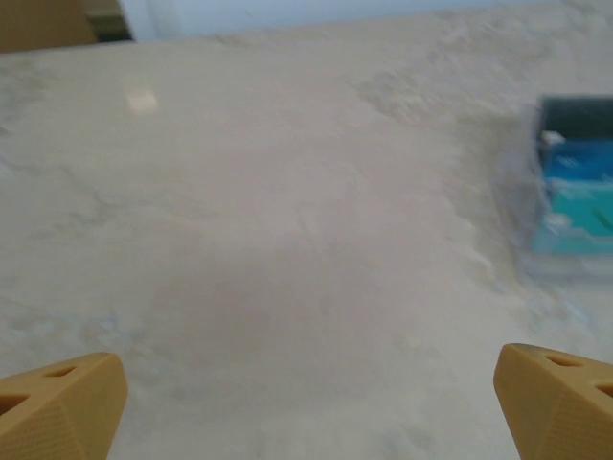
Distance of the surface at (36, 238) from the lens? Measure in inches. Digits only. 11.4
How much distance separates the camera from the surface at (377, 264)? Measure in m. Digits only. 0.275
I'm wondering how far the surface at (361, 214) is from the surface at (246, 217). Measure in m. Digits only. 0.092
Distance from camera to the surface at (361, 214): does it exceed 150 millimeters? yep
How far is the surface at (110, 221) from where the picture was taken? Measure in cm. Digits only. 29.9
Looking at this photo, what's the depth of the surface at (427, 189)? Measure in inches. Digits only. 12.4
